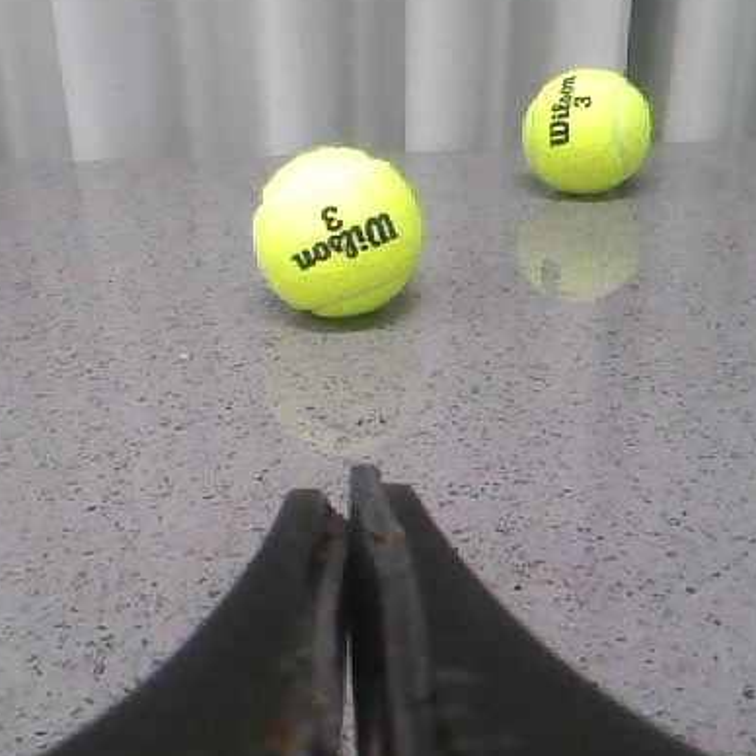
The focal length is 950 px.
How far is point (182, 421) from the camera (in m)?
0.319
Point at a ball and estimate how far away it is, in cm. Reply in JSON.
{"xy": [336, 225], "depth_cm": 35.9}
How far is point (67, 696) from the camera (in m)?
0.210
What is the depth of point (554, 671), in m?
0.077
